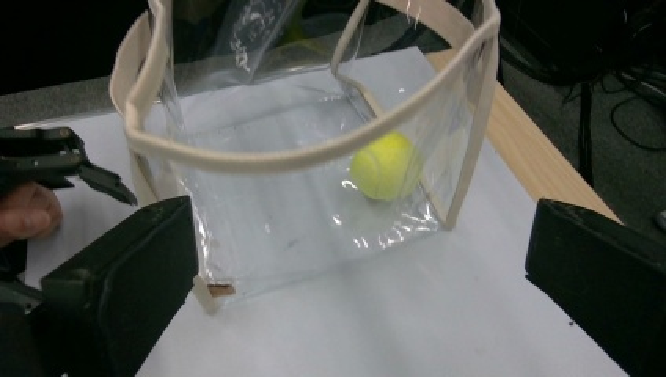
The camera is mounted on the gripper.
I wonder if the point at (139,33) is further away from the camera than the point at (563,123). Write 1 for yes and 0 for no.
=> 0
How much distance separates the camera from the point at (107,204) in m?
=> 0.345 m.
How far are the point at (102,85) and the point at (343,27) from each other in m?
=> 1.356 m.
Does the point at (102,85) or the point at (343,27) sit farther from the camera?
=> The point at (102,85).
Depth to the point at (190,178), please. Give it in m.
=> 0.368 m.
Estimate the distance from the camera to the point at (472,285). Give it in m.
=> 0.322 m.
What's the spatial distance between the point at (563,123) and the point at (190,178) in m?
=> 1.414 m.
